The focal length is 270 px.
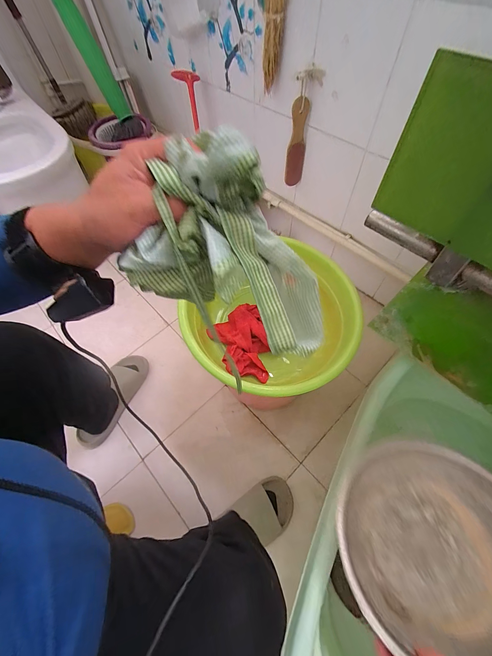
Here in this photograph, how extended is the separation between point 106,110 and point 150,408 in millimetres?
1430

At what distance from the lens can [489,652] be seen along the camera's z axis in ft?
1.048

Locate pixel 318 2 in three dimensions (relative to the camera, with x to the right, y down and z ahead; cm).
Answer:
(15.7, -70.7, 59.2)

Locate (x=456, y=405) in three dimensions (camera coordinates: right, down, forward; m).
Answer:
(0.523, 0.194, 0.678)

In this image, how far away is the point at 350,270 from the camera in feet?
3.186

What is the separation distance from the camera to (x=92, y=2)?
0.658 metres

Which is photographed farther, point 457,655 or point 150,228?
point 457,655

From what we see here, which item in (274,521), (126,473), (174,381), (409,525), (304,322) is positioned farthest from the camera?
(174,381)

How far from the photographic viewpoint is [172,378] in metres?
0.869

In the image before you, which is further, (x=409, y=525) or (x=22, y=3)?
(x=22, y=3)

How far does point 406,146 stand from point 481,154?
6.6 centimetres

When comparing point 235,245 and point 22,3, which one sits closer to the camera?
point 235,245

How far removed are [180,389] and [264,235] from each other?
70.9cm

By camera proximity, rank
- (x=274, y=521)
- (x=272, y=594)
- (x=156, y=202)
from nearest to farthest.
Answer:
(x=156, y=202) < (x=272, y=594) < (x=274, y=521)

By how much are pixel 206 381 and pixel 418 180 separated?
72.6 cm

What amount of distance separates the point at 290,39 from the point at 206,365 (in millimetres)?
838

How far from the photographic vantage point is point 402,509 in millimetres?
443

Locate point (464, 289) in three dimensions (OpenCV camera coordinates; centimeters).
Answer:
(45.3, -8.0, 56.6)

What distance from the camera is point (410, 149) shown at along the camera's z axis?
235 mm

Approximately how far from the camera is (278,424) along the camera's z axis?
766mm

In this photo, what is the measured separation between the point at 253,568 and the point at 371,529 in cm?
22.7

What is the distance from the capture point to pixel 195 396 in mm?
827

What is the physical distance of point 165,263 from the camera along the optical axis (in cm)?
22.0
